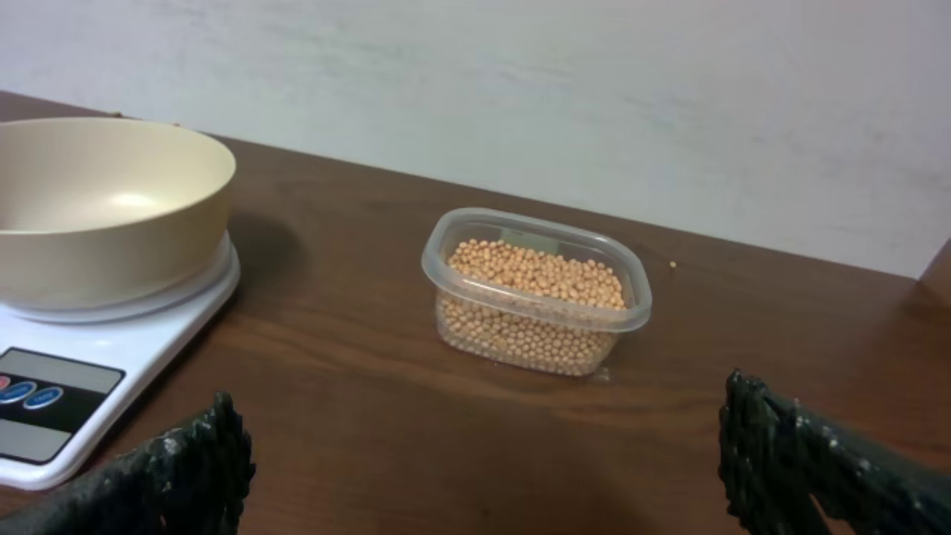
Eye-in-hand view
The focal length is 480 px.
Operator: Quick check: the scale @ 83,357 or the bowl @ 113,183, which is closer to the claw?
Robot: The scale
